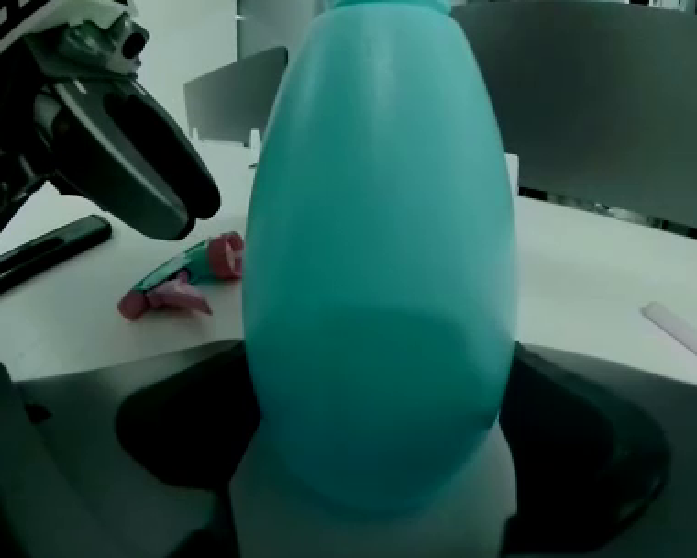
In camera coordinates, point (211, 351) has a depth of seven centimetres.
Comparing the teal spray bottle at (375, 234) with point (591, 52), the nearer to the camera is the teal spray bottle at (375, 234).
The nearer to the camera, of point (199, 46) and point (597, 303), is point (597, 303).
